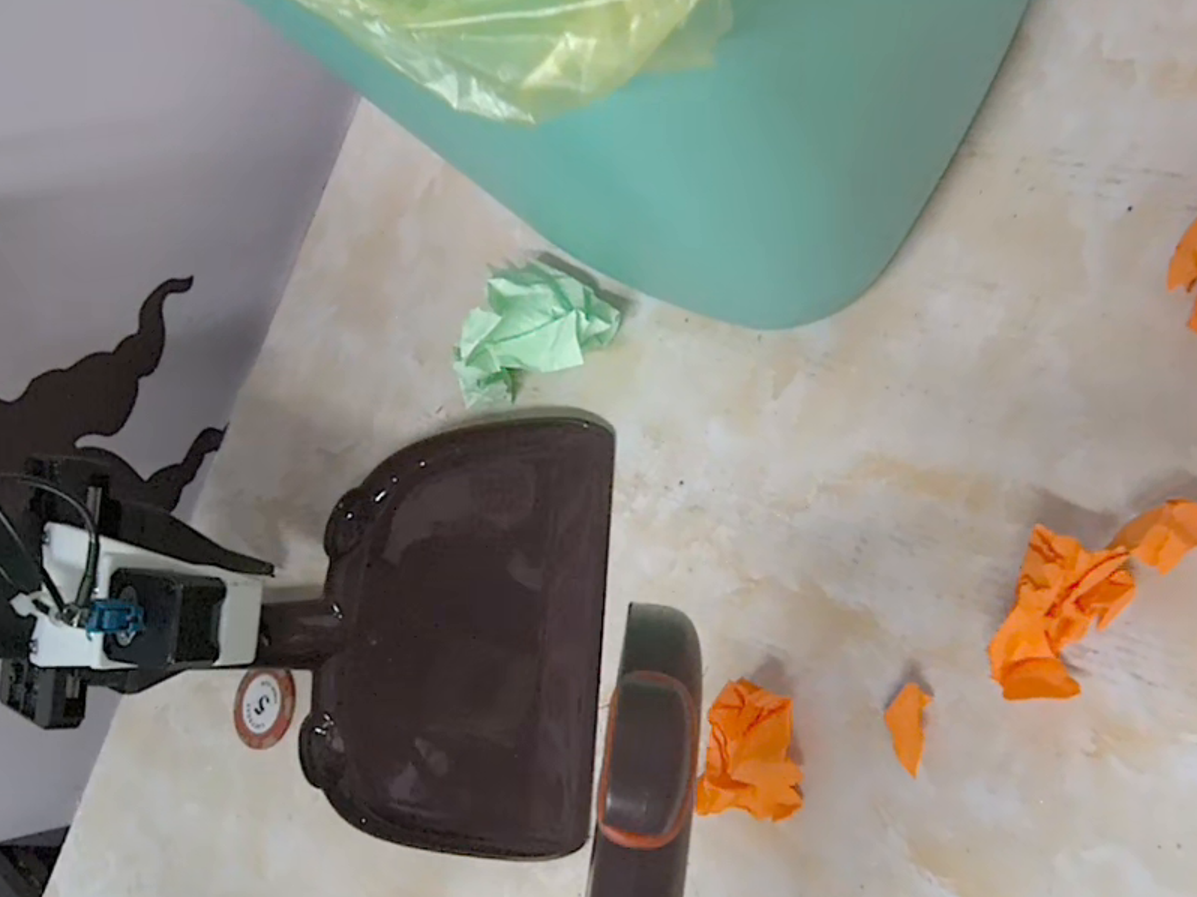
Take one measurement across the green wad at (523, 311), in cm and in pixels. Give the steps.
Actual span ≈ 4.7 cm
Edges: (501, 268), (555, 370)
Span in pixels = √((555 - 501)² + (370 - 268)²) = 115 px
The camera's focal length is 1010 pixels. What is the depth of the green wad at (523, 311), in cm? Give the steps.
Depth = focal length × actual span / span in pixels = 1010 × 4.7 / 115 = 41.3 cm
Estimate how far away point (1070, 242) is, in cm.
33.4
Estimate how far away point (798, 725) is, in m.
0.348
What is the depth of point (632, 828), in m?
0.115
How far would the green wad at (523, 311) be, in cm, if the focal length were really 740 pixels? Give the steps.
Depth = focal length × actual span / span in pixels = 740 × 4.7 / 115 = 30.2 cm
